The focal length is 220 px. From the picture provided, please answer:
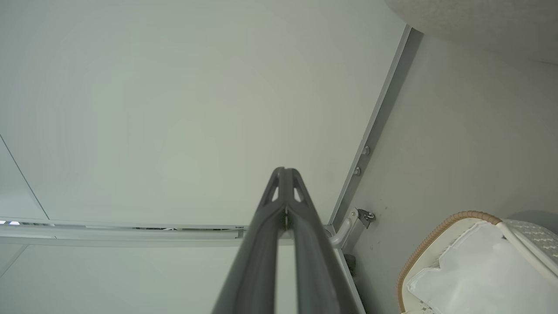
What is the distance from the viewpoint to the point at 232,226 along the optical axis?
0.93 m

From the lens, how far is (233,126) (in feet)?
2.25

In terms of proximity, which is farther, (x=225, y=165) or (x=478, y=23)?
(x=225, y=165)

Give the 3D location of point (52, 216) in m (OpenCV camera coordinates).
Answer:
(-0.864, 0.228, 0.772)

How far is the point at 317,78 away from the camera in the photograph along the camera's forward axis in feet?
2.07

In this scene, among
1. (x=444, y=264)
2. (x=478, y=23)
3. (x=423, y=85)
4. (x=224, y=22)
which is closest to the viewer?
(x=478, y=23)

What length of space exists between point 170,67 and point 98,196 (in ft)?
1.83

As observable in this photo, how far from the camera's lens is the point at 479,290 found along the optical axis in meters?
0.37

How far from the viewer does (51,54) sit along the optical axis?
1.665 ft

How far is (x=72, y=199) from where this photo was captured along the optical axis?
0.74 m

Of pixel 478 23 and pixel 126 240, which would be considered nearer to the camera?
pixel 478 23

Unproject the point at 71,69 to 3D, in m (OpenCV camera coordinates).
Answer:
(-0.544, -0.230, 0.534)

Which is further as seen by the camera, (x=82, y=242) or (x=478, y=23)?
(x=82, y=242)

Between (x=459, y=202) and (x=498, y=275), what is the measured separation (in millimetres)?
169

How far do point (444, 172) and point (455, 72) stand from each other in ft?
0.81

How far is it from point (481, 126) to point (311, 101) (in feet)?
1.36

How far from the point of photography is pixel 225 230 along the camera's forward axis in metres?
0.91

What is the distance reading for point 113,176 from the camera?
72.0 cm

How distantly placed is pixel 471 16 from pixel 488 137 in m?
0.34

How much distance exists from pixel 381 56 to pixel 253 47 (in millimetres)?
370

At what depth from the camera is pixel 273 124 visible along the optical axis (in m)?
0.70

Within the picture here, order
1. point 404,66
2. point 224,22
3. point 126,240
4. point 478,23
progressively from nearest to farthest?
point 478,23 → point 224,22 → point 404,66 → point 126,240

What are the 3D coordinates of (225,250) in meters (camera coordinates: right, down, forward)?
(-0.197, 0.347, 0.786)
